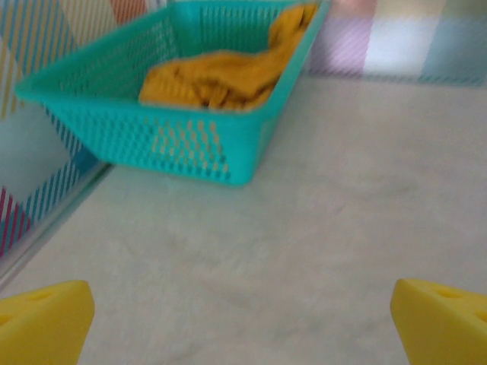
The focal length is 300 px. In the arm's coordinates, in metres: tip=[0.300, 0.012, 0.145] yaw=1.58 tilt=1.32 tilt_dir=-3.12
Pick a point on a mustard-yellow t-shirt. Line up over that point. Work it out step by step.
Mustard-yellow t-shirt: at (228, 68)
Going straight down, the gripper lands: below the picture
Offset right in the picture: about -0.014 m
Offset up in the picture: about 0.307 m
Picture right, in the arm's axes = (cos(yaw), sin(yaw)) = (cos(1.58), sin(1.58)) = (-0.009, 1.000)
Picture up, in the arm's axes = (-sin(yaw), cos(yaw)) = (-1.000, -0.009)
Move = offset right * picture right + offset up * picture up = -0.014 * (-0.009, 1.000) + 0.307 * (-1.000, -0.009) = (-0.307, -0.017) m
New position = tip + move = (0.300, 0.012) + (-0.307, -0.017) = (-0.007, -0.005) m
Distance to move = sqrt((-0.307)^2 + (-0.017)^2) = 0.307 m
Lined up before moving (within 0.02 m)? 0.307 >= 0.02, so no
